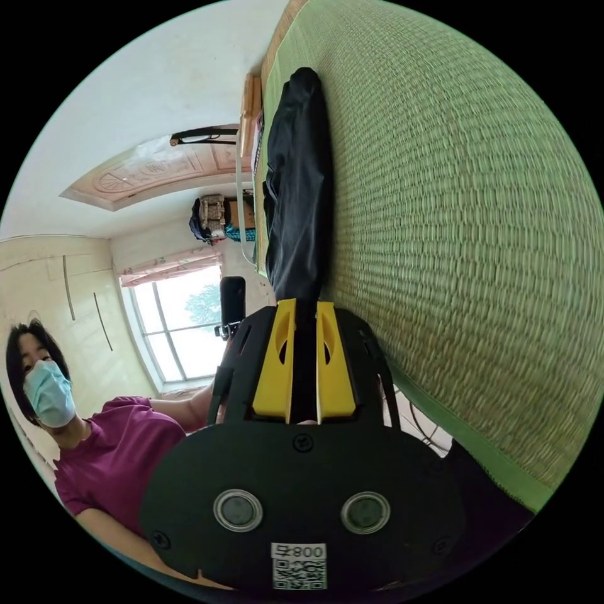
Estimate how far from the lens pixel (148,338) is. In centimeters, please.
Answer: 351.3
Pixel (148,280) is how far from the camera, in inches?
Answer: 113.8
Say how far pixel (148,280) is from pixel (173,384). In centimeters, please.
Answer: 306.3
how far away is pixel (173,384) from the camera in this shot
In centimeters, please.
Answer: 396.5
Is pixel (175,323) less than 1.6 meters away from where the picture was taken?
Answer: Nope.
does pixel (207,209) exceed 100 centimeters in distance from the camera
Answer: Yep.
